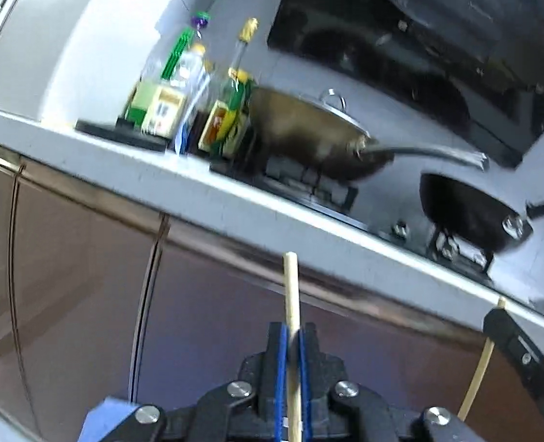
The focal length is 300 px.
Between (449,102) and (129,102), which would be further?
(449,102)

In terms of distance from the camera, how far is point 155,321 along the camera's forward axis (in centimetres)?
32.6

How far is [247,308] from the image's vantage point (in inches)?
12.47

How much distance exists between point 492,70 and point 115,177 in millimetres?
786

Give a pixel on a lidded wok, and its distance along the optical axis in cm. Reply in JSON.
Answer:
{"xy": [311, 134], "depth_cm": 49.6}

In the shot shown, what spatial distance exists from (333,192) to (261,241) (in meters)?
0.353

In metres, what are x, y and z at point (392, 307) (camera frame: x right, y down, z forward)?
(0.136, 0.096, 0.306)

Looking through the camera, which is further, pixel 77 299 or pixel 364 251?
pixel 77 299

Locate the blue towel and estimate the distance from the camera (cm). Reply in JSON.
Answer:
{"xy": [104, 421], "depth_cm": 29.2}

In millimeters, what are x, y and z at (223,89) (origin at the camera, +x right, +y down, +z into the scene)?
(-108, -290, 604)

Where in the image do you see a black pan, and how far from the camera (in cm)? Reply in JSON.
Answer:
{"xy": [467, 217], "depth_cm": 51.4}

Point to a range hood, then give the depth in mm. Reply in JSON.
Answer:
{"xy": [432, 33], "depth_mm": 486}

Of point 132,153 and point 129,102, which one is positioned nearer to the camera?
point 132,153

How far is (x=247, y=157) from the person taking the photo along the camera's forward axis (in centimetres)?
77.3

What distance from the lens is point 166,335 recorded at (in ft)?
1.080

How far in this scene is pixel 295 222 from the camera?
0.290 meters

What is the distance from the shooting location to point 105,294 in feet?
1.066

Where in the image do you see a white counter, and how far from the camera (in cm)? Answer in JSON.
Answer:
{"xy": [200, 177], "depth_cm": 29.0}

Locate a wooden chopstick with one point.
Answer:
(291,295)

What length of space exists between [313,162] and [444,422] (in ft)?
1.707

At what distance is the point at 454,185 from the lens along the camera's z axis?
51.5 cm

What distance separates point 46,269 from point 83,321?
0.091 metres

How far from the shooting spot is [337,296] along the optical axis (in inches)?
12.13
